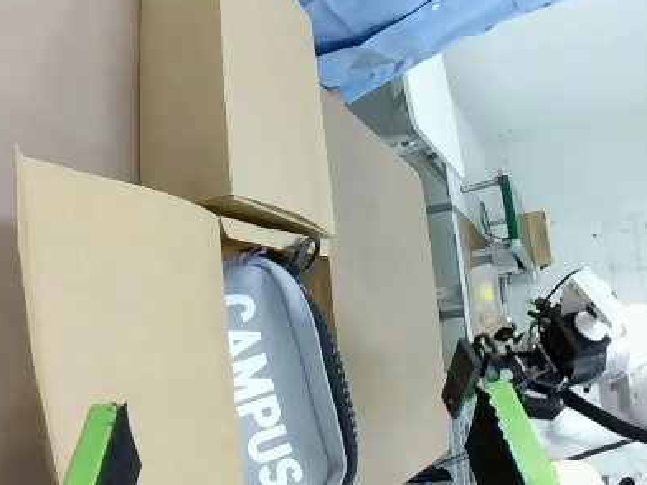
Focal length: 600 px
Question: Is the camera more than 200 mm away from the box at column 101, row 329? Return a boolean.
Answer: True

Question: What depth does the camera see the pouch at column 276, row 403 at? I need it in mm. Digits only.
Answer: 401

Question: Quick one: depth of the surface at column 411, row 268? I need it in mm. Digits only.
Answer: 1107

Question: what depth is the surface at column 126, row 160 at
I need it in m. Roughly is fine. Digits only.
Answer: 0.44

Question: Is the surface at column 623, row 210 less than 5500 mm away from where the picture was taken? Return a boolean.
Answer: True

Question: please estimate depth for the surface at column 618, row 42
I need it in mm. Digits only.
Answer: 2558

